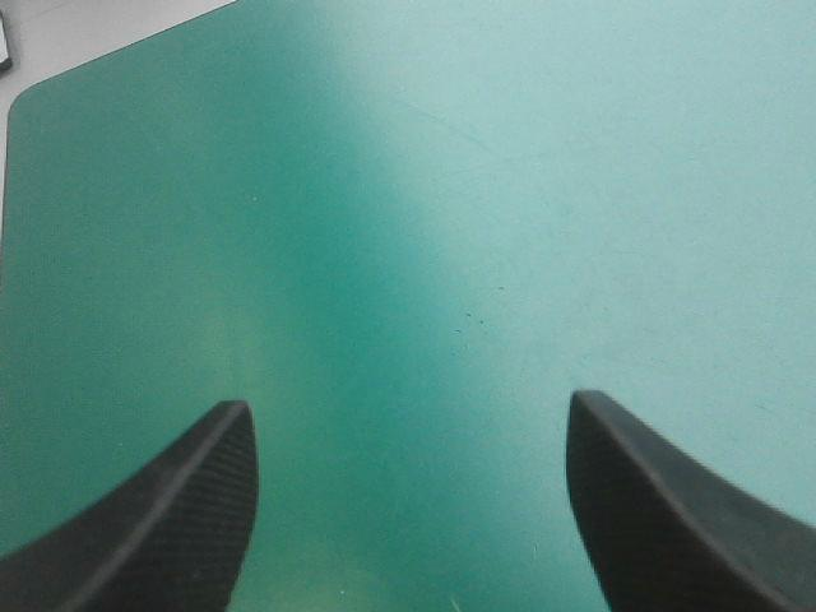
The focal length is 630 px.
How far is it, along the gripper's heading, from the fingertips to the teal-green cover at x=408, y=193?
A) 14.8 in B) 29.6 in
A
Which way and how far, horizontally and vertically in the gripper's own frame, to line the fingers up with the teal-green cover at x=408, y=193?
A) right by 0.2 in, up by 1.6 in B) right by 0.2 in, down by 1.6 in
B
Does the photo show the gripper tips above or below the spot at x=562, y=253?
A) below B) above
A
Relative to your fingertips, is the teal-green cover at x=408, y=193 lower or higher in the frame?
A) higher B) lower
A
